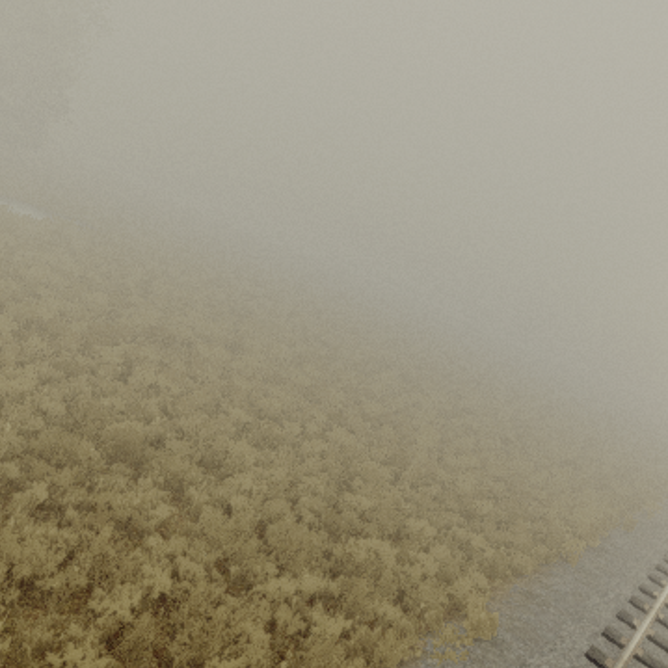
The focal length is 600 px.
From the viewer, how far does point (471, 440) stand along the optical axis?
64.2 ft

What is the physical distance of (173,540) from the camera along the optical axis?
8.46 metres

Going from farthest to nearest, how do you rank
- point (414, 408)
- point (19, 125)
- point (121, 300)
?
point (19, 125)
point (414, 408)
point (121, 300)

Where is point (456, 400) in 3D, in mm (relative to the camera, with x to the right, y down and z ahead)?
(5555, 3006, 25975)

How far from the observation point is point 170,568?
26.1ft

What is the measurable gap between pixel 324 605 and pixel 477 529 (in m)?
5.45

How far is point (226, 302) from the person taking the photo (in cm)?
2756

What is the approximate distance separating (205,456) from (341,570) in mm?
3506

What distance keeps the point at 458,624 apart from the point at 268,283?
93.2 ft

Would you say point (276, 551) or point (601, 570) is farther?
point (601, 570)

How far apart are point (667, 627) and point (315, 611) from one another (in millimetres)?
7318

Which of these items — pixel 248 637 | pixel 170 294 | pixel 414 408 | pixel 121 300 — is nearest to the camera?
pixel 248 637

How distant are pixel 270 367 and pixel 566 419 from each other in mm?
21187

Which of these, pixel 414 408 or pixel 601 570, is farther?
pixel 414 408

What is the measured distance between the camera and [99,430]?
34.9 feet

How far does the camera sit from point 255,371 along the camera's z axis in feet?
59.4

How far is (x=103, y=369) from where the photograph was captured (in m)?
13.8

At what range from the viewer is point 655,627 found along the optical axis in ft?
34.4
